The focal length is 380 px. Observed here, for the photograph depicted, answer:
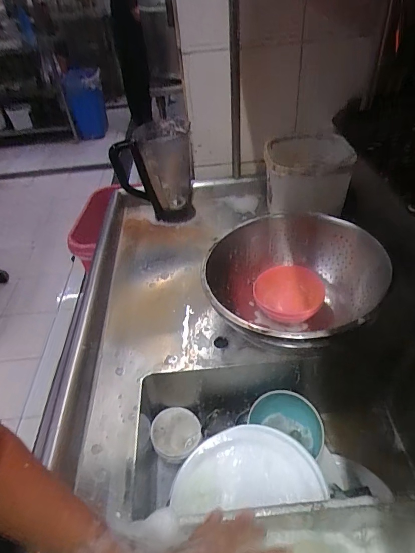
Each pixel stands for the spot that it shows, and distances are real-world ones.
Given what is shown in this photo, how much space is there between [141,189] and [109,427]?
0.622 m

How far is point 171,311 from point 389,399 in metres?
0.477

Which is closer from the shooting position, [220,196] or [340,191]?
[340,191]

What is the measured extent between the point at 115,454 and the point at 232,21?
0.936 m

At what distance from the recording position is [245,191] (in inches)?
43.67

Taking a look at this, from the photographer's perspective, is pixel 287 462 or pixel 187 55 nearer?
pixel 287 462

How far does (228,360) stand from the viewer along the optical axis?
2.327 feet

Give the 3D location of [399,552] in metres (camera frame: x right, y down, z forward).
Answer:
(0.260, 0.373, 0.510)

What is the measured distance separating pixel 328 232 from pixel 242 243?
0.179 metres

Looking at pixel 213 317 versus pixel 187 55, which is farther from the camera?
pixel 187 55

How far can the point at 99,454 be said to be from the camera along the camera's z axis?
1.970ft

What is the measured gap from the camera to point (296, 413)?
0.747 metres

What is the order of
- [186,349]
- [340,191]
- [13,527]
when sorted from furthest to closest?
[340,191], [186,349], [13,527]

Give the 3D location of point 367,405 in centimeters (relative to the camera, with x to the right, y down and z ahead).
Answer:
(33.9, 27.4, 79.8)

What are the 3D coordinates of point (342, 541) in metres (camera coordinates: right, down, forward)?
(0.191, 0.376, 0.536)

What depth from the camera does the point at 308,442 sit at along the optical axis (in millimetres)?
754

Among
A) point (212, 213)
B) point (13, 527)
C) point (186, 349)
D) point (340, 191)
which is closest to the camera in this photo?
point (13, 527)

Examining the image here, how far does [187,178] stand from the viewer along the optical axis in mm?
1112

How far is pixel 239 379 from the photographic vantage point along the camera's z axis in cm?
73.2

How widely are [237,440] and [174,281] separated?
371 millimetres

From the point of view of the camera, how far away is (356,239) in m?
0.736

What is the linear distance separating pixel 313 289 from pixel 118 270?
0.470 m

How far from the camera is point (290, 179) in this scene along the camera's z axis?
906mm
